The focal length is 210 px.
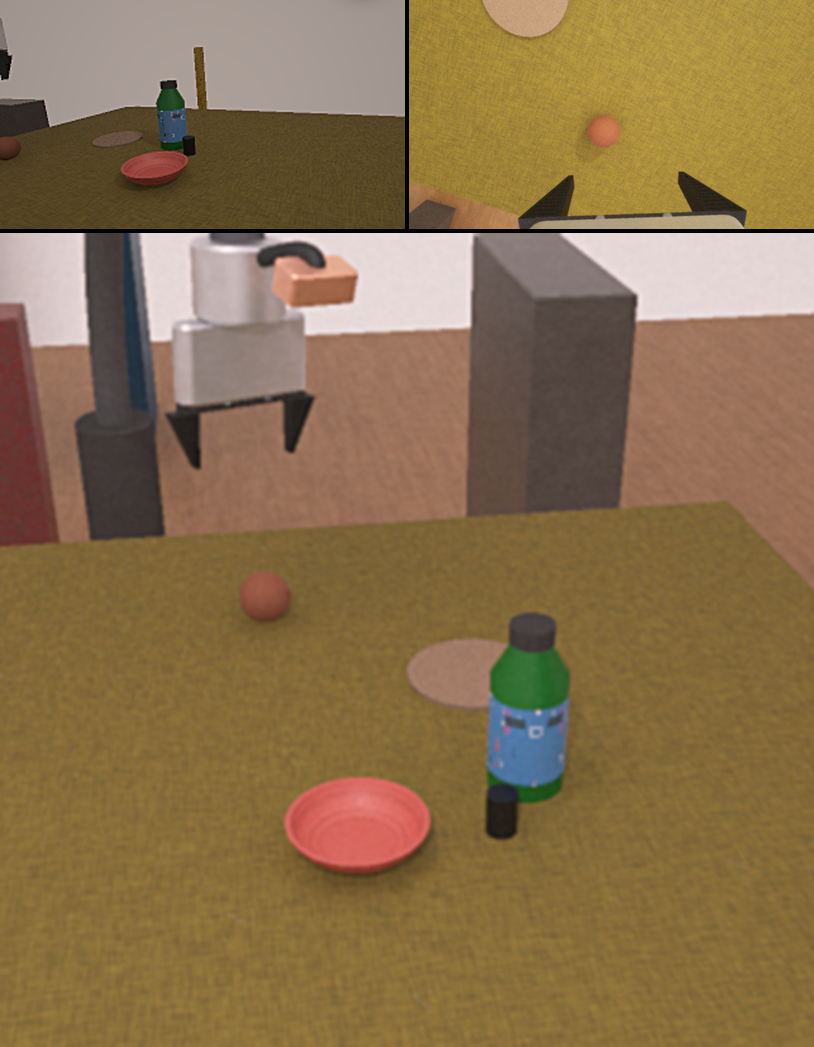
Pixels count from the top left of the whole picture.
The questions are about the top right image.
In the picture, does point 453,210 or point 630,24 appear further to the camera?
point 453,210

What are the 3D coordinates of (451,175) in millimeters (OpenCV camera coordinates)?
(-232, 88, 299)

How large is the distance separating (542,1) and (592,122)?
159 mm

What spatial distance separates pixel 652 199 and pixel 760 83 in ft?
0.77

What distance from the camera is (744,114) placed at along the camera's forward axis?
12.11 inches

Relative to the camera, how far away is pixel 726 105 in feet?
0.99

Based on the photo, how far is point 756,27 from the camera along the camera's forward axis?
278 mm

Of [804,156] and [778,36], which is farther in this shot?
[804,156]

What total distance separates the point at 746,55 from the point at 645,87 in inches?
5.79

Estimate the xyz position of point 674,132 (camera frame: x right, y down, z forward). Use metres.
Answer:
(0.092, 0.027, 0.307)

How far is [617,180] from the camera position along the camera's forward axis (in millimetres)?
319

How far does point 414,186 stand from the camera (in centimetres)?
127.9

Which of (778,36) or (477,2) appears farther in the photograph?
(778,36)

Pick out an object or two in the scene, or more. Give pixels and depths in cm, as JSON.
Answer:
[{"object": "ball", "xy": [604, 131], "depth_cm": 25.5}]

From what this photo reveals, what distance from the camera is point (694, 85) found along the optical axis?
29.2 cm

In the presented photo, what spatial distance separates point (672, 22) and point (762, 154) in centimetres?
24.7

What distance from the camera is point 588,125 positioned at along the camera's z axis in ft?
0.97

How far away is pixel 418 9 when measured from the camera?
0.25m
